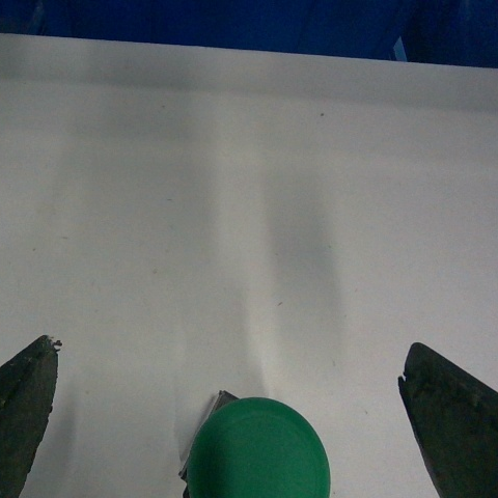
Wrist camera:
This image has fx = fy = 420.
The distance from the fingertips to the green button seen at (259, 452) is 2.6cm.
